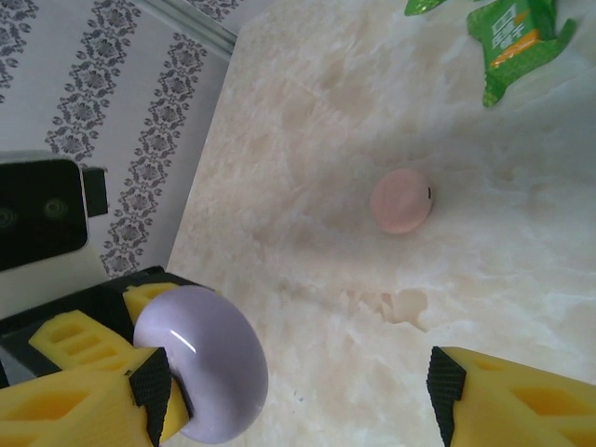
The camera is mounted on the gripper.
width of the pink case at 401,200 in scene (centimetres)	4.6
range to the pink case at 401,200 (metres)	0.263
